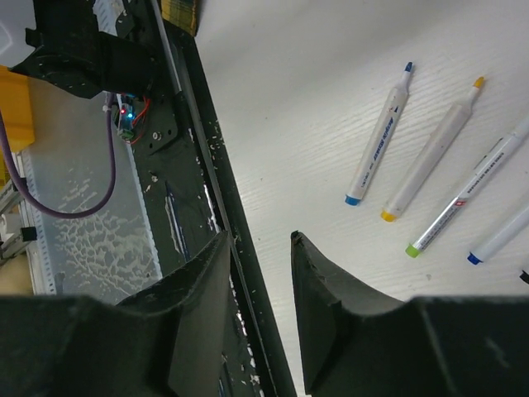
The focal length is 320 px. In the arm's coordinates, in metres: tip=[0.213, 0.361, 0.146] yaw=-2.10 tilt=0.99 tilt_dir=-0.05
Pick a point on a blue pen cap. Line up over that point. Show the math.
Blue pen cap: pixel (473, 260)
Spot straight below the gripper: (359, 213)
Offset right in the picture ≈ 0.079 m
Offset up in the picture ≈ -0.027 m
Picture right, in the arm's axes = (cos(yaw), sin(yaw)) = (cos(-2.10), sin(-2.10)) = (-0.505, -0.863)
Picture up, in the arm's axes = (-sin(yaw), cos(yaw)) = (0.863, -0.505)
Move = offset right × picture right + offset up × picture up = 0.079 × (-0.505, -0.863) + (-0.027) × (0.863, -0.505) = (-0.063, -0.055) m
New position = tip + move = (0.213, 0.361) + (-0.063, -0.055) = (0.150, 0.306) m
Distance to move = √((-0.063)² + (-0.055)²) = 0.084 m
Lined up before moving (within 0.02 m)? 0.084 ≥ 0.02, so no
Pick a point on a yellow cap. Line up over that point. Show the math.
Yellow cap: pixel (384, 215)
Spot straight below the gripper: (359, 213)
Offset right in the picture ≈ 0.022 m
Offset up in the picture ≈ 0.000 m
Picture right, in the arm's axes = (cos(yaw), sin(yaw)) = (cos(-2.10), sin(-2.10)) = (-0.505, -0.863)
Picture up, in the arm's axes = (-sin(yaw), cos(yaw)) = (0.863, -0.505)
Move = offset right × picture right + offset up × picture up = 0.022 × (-0.505, -0.863) + 0.000 × (0.863, -0.505) = (-0.011, -0.019) m
New position = tip + move = (0.213, 0.361) + (-0.011, -0.019) = (0.202, 0.342) m
Distance to move = √((-0.011)² + (-0.019)²) = 0.022 m
Lined up before moving (within 0.02 m)? 0.022 ≥ 0.02, so no
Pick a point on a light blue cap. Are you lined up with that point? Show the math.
Light blue cap: pixel (353, 202)
Spot straight below the gripper: (359, 213)
Offset right in the picture ≈ -0.003 m
Offset up in the picture ≈ 0.009 m
Picture right, in the arm's axes = (cos(yaw), sin(yaw)) = (cos(-2.10), sin(-2.10)) = (-0.505, -0.863)
Picture up, in the arm's axes = (-sin(yaw), cos(yaw)) = (0.863, -0.505)
Move = offset right × picture right + offset up × picture up = -0.003 × (-0.505, -0.863) + 0.009 × (0.863, -0.505) = (0.009, -0.002) m
New position = tip + move = (0.213, 0.361) + (0.009, -0.002) = (0.222, 0.359) m
Distance to move = √(0.009² + (-0.002)²) = 0.009 m
Lined up (within 0.02 m)? 0.009 < 0.02, so yes
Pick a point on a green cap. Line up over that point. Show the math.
Green cap: pixel (412, 251)
Spot straight below the gripper: (359, 213)
Offset right in the picture ≈ 0.042 m
Offset up in the picture ≈ -0.026 m
Picture right, in the arm's axes = (cos(yaw), sin(yaw)) = (cos(-2.10), sin(-2.10)) = (-0.505, -0.863)
Picture up, in the arm's axes = (-sin(yaw), cos(yaw)) = (0.863, -0.505)
Move = offset right × picture right + offset up × picture up = 0.042 × (-0.505, -0.863) + (-0.026) × (0.863, -0.505) = (-0.044, -0.023) m
New position = tip + move = (0.213, 0.361) + (-0.044, -0.023) = (0.169, 0.338) m
Distance to move = √((-0.044)² + (-0.023)²) = 0.050 m
Lined up before moving (within 0.02 m)? 0.050 ≥ 0.02, so no
